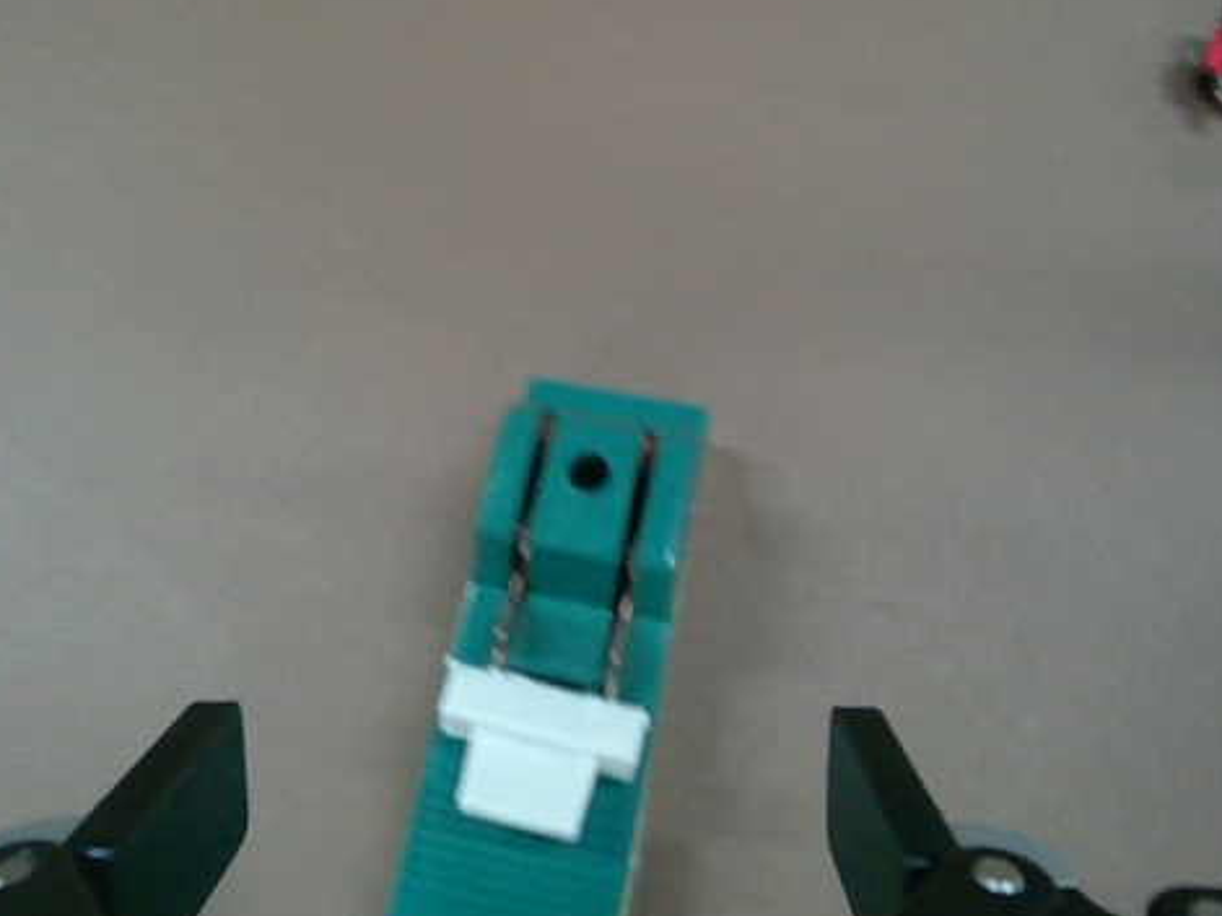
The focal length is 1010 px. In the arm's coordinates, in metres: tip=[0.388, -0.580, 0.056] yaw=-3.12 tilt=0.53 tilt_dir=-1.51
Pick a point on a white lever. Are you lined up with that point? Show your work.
White lever: pixel (535, 751)
Going straight down, the gripper lands at: (546, 774)
Error right in the picture ≈ -0.002 m
Error up in the picture ≈ 0.004 m
Picture right, in the arm's axes = (cos(yaw), sin(yaw)) = (cos(-3.12), sin(-3.12)) = (-1.000, -0.022)
Picture up, in the arm's axes = (-sin(yaw), cos(yaw)) = (0.022, -1.000)
Move = error right · picture right + error up · picture up = -0.002 · (-1.000, -0.022) + 0.004 · (0.022, -1.000) = (0.002, -0.004) m
Goal = tip + move = (0.388, -0.580) + (0.002, -0.004) = (0.390, -0.584) m
Length of the move = √(0.002² + (-0.004)²) = 0.004 m
Lined up (within 0.02 m)? 0.004 < 0.02, so yes
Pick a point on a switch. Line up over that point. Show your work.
Switch: pixel (587, 530)
Going straight down, the gripper lands at: (546, 774)
Error right in the picture ≈ 0.008 m
Error up in the picture ≈ 0.045 m
Picture right, in the arm's axes = (cos(yaw), sin(yaw)) = (cos(-3.12), sin(-3.12)) = (-1.000, -0.022)
Picture up, in the arm's axes = (-sin(yaw), cos(yaw)) = (0.022, -1.000)
Move = error right · picture right + error up · picture up = 0.008 · (-1.000, -0.022) + 0.045 · (0.022, -1.000) = (-0.007, -0.045) m
Goal = tip + move = (0.388, -0.580) + (-0.007, -0.045) = (0.381, -0.625) m
Length of the move = √((-0.007)² + (-0.045)²) = 0.046 m
Lined up before the move (within 0.02 m)? 0.046 ≥ 0.02, so no
